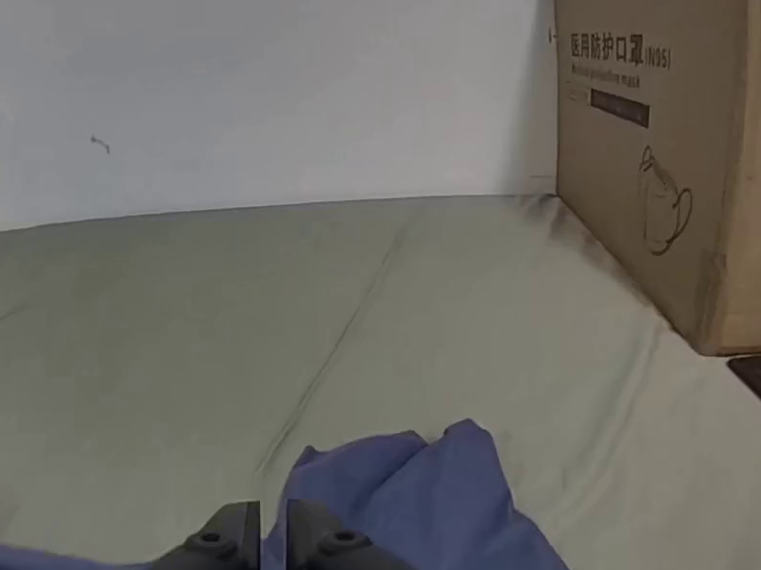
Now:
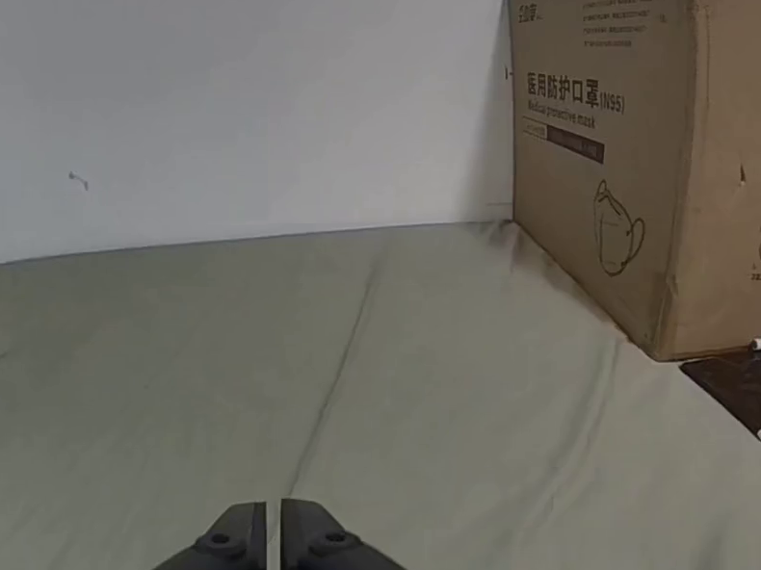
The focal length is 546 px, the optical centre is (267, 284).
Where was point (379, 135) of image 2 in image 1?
[412, 99]
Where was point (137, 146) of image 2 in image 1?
[160, 110]
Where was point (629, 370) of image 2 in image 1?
[668, 363]
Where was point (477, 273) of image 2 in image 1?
[509, 248]
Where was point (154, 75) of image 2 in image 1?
[177, 36]
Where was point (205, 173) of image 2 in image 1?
[230, 138]
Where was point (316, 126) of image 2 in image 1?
[345, 89]
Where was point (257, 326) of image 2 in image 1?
[262, 295]
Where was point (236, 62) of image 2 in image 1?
[261, 21]
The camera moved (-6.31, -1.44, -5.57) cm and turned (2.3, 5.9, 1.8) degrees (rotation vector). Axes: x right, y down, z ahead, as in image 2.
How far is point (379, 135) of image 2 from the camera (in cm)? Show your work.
Same point in image 1: (412, 99)
Lens distortion: too large to triangulate
Estimated depth ≈ 106.6 cm
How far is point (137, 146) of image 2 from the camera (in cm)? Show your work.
Same point in image 1: (160, 110)
Lens distortion: too large to triangulate
Estimated depth ≈ 110.8 cm
